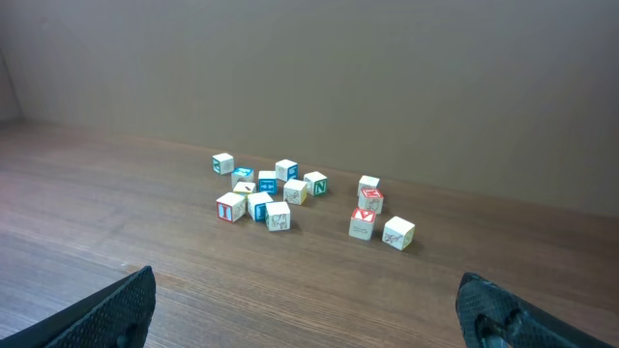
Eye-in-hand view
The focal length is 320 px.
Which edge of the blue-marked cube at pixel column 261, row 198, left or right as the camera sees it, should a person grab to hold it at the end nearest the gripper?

right

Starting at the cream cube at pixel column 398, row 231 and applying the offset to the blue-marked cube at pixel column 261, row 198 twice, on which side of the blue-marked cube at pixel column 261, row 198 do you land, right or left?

left

